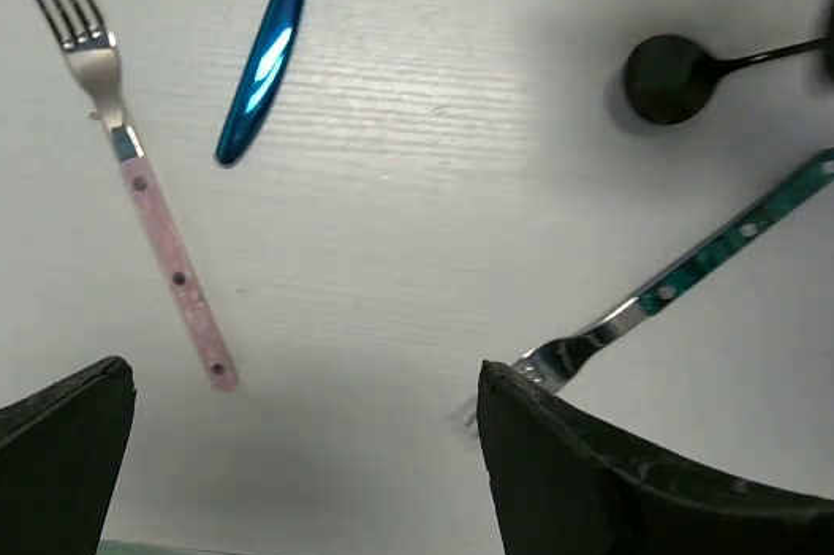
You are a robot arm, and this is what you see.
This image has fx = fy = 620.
State the lateral offset of the blue knife at <268, 52> with respect to the gripper tips. Use cm.
Answer:
Left 2.2 cm
How much further along its pointing direction must the tool tip go to reach the level of the black spoon at <673, 76>, in cm?
Answer:
About 15.8 cm
From the camera, how far is the blue knife at <268, 52>, in cm?
Answer:
About 27.7 cm
Should the hand be moved left or right to match up with the black spoon at <673, 76>?
Answer:
Right
